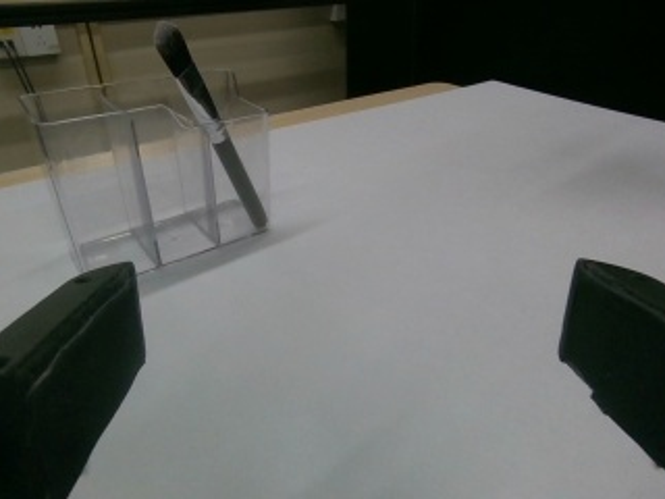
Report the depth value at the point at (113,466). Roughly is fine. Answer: ~17 cm
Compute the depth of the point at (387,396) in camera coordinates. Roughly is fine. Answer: ~21 cm
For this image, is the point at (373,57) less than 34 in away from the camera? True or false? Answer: false
